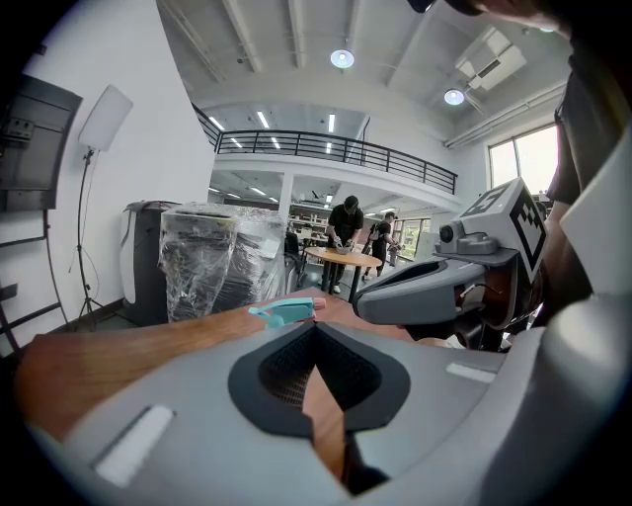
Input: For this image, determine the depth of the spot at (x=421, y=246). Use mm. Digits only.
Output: 4195
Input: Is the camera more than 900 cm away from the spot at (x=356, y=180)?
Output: no
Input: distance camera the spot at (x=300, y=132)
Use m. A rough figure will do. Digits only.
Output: 3.54
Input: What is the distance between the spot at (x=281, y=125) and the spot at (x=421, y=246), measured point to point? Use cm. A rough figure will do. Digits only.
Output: 575
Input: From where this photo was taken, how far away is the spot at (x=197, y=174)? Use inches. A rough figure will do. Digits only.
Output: 66
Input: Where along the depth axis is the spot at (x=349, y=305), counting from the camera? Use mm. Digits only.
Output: 573
